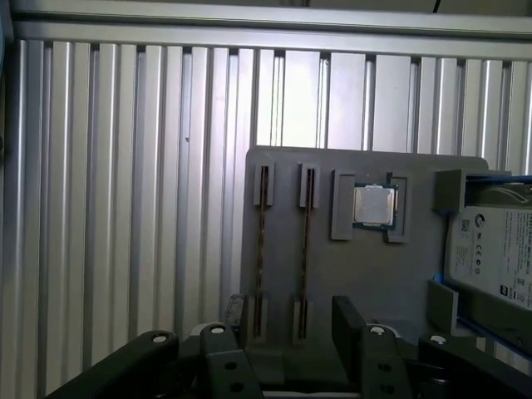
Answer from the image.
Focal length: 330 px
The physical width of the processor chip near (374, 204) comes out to 0.033 metres.
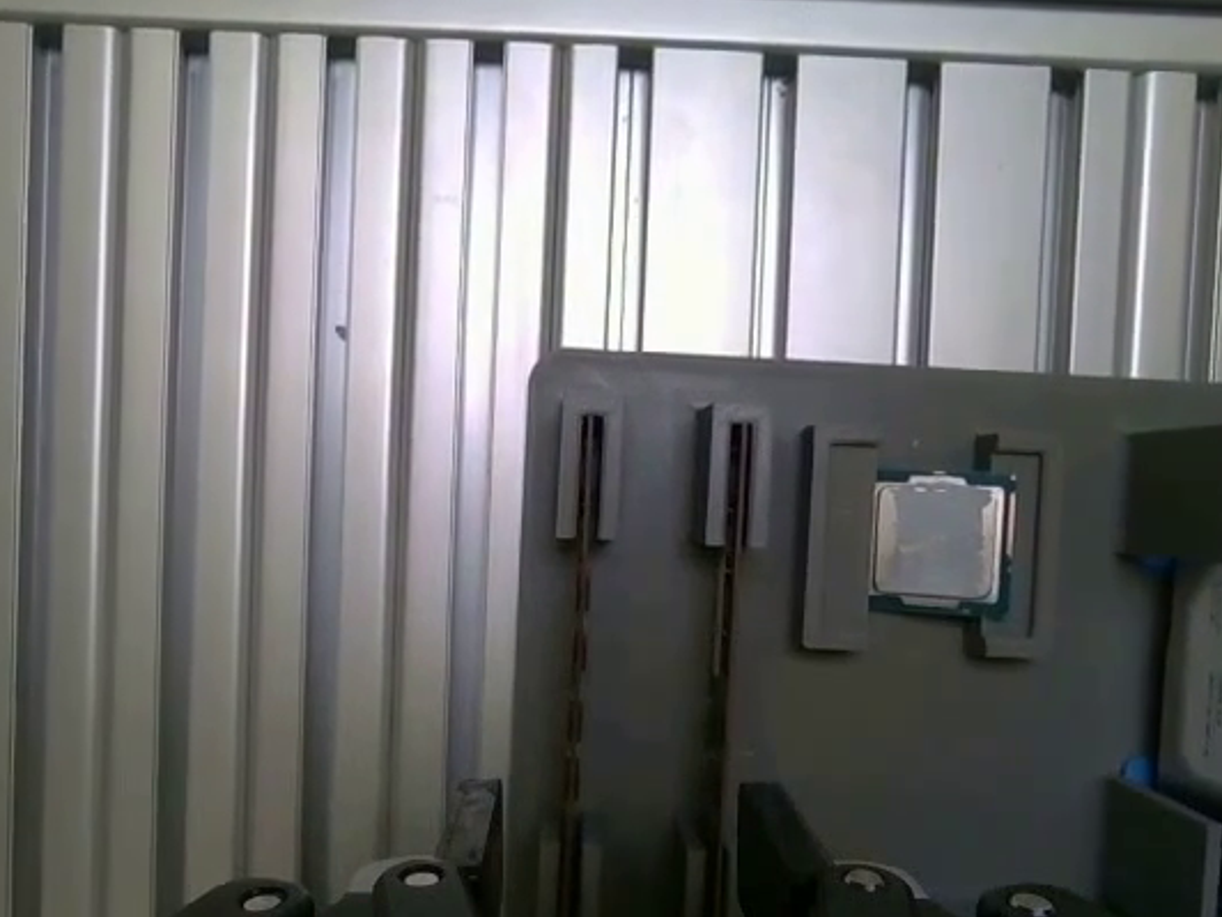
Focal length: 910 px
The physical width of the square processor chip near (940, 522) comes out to 0.033 metres.
